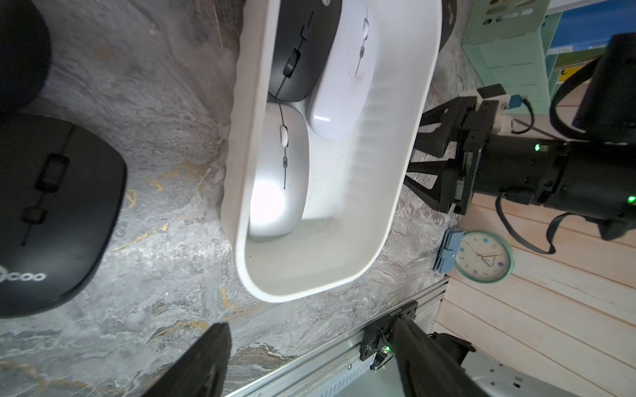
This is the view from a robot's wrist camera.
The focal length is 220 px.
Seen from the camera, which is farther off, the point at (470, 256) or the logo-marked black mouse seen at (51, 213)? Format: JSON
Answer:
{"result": "point at (470, 256)"}
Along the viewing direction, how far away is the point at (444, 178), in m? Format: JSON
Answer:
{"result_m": 0.228}
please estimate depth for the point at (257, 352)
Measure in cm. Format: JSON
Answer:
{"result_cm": 25.1}
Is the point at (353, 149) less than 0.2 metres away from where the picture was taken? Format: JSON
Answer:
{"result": false}
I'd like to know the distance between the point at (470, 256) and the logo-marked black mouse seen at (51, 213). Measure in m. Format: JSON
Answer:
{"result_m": 0.732}
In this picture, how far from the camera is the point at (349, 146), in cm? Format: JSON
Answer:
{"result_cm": 24.6}
